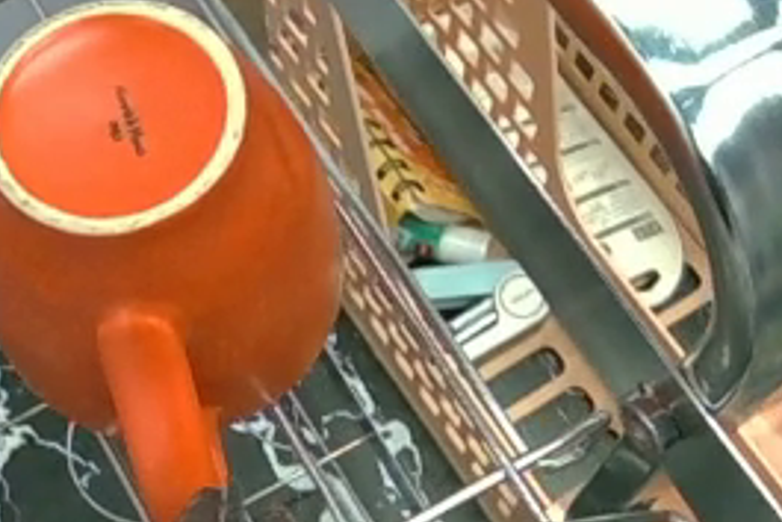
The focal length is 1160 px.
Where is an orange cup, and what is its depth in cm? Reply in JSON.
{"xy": [151, 228], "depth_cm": 15.8}
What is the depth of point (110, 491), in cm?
54.7
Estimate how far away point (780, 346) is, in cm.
14.7
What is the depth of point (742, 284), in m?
0.14
